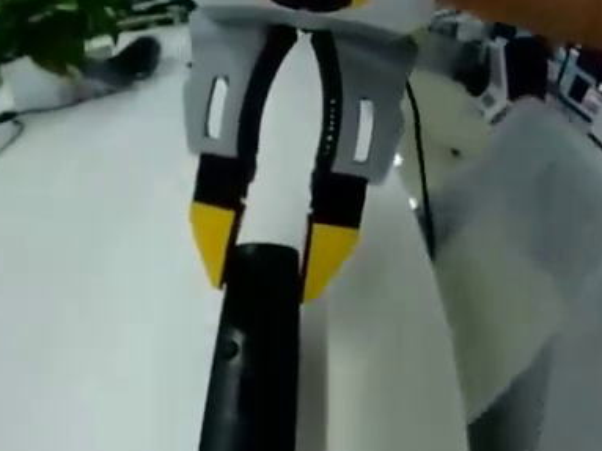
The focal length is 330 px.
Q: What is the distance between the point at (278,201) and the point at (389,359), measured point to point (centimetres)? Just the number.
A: 15.8
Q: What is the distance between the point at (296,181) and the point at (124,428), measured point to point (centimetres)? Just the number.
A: 24.8
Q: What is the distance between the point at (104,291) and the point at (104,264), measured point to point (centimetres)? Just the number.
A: 2.7
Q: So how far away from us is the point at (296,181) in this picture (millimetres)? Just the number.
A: 313
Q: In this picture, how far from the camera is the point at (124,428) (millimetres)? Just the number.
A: 132
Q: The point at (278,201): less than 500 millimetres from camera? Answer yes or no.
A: yes
